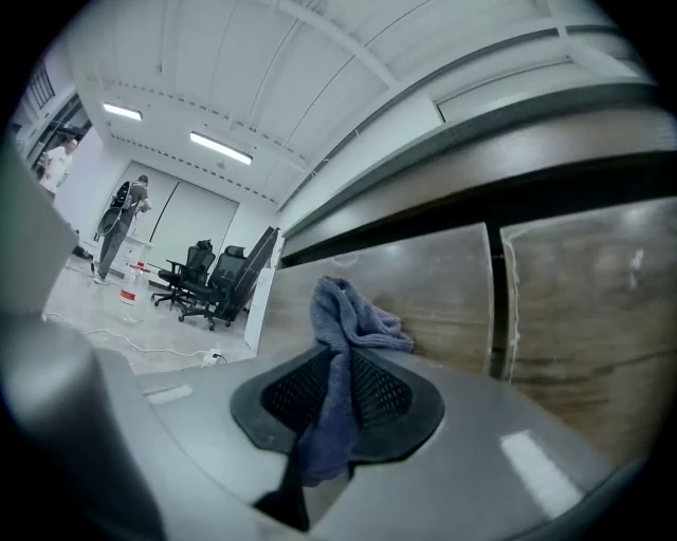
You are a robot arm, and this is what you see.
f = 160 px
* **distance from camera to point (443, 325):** 7.4cm
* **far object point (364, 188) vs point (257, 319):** point (257, 319)
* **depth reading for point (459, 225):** 8.6cm
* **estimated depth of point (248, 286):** 215.3cm
